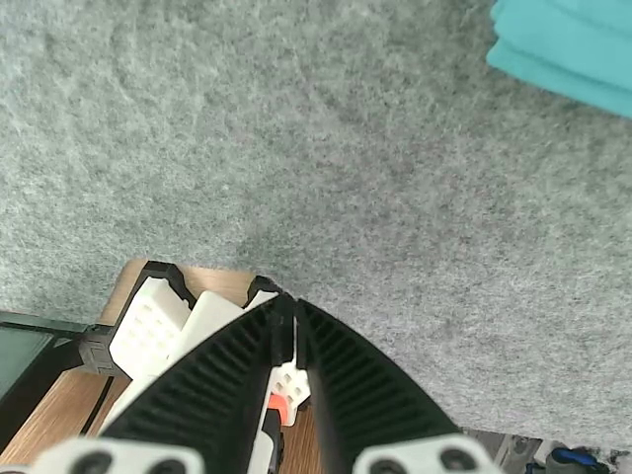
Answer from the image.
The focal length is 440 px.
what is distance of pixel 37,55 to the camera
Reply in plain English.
The estimated depth of pixel 37,55 from the camera is 163 millimetres.
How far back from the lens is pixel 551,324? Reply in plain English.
Pixel 551,324 lies at roughly 200 millimetres from the camera.
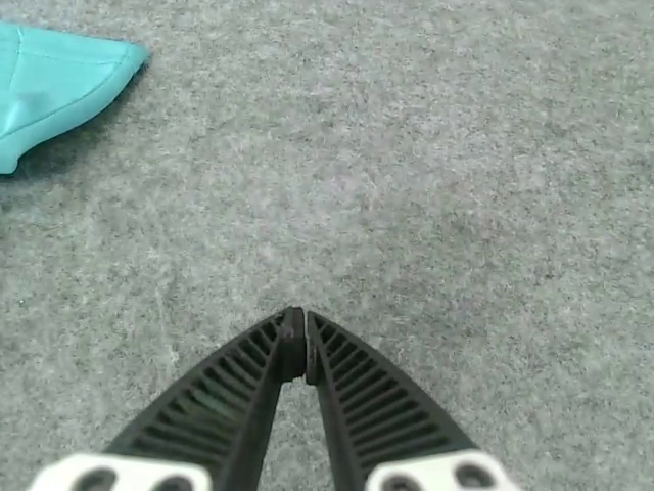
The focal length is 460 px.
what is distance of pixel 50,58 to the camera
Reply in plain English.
The estimated depth of pixel 50,58 from the camera is 240 millimetres.
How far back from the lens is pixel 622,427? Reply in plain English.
Pixel 622,427 lies at roughly 200 millimetres from the camera.
